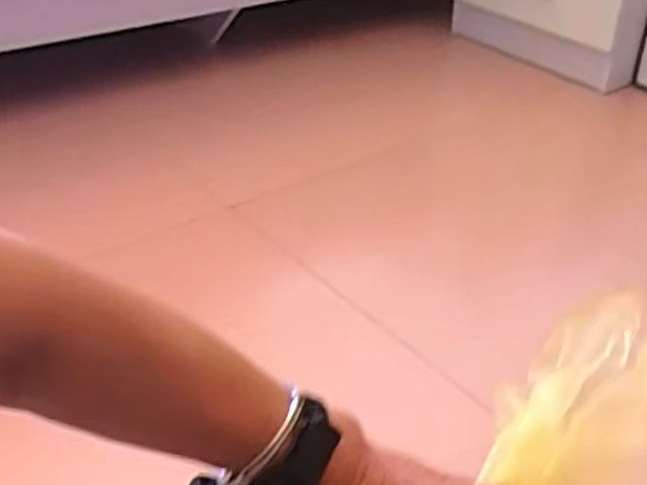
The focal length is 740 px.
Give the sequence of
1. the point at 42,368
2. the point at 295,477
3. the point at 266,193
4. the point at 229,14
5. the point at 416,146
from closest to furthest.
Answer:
the point at 42,368 < the point at 295,477 < the point at 266,193 < the point at 416,146 < the point at 229,14

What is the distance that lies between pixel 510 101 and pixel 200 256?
779 millimetres

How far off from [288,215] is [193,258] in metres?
0.15

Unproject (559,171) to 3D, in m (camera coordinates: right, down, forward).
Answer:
(0.456, -0.137, 1.382)

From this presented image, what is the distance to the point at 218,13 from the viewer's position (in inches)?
56.35

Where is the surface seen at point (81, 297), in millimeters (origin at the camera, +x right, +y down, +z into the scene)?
(-109, 26, 350)

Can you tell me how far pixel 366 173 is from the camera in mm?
1172

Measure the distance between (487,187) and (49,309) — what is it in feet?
3.53

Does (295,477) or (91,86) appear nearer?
(295,477)

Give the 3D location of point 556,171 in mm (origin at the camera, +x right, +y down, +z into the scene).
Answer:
(451, -137, 1384)

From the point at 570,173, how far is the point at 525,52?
1.186 ft

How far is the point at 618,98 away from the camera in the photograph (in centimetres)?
148.3

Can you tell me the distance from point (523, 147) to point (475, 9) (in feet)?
1.22

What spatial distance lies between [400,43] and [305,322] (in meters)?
0.83

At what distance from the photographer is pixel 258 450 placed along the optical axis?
0.41 m

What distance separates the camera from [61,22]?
4.225ft

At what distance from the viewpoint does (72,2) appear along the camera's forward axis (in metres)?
1.28

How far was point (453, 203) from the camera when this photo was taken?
1.25 m

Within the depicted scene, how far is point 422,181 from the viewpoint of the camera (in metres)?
1.25

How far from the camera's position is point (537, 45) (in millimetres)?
1567

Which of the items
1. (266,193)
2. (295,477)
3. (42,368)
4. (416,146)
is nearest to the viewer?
(42,368)

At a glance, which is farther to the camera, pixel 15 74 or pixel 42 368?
pixel 15 74

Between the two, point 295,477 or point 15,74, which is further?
point 15,74
